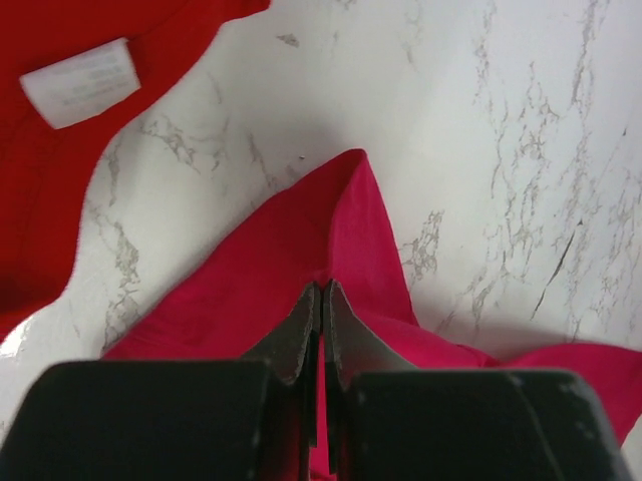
Less than 72cm from the camera: is that where pixel [622, 218] is? Write 1 for yes and 0 for no. -> 1
Pixel [307, 91] and pixel [208, 311]: distance? In cm, please. Answer in a sentence. -> Pixel [307, 91] and pixel [208, 311] sit about 13.6cm from each other.
Estimate depth: pixel [208, 311]. In cm, please. Answer in a sentence. -> From the lens, pixel [208, 311] is about 22.4cm away.
From this vantage point, how far off is pixel [45, 36]? In cm, please. Answer in a sentence. -> The camera sees pixel [45, 36] at a depth of 9.8cm.
Estimate the distance from the camera to pixel [435, 64]. In cm, please. Answer in a sentence. -> Pixel [435, 64] sits 24.5cm from the camera.
How long would a straight line from pixel [352, 271] to pixel [45, 36] be? In cm, please. Answer in a sentence. -> The segment joining pixel [352, 271] and pixel [45, 36] has a length of 18.3cm.
What's the camera's distance to pixel [171, 194]? In cm, please. Answer in a sentence. -> The camera sees pixel [171, 194] at a depth of 20.6cm.
